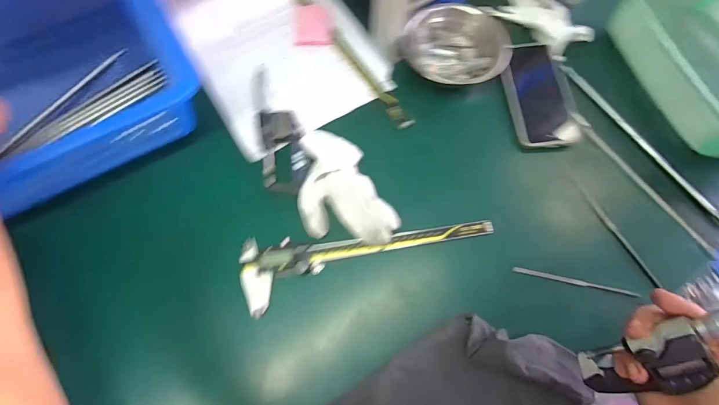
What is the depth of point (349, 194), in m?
0.422
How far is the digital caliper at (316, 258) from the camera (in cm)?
42.2
